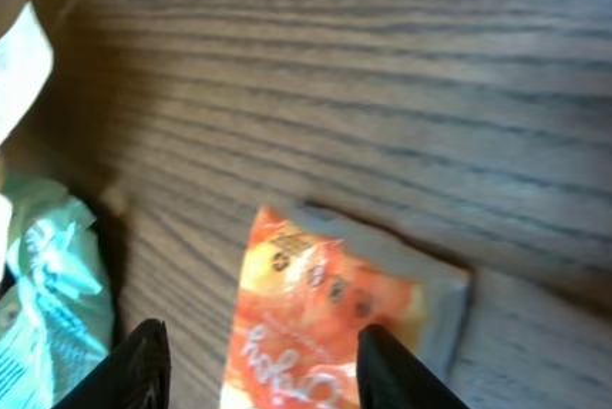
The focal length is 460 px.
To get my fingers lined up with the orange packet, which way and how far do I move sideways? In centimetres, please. 1.4 cm right
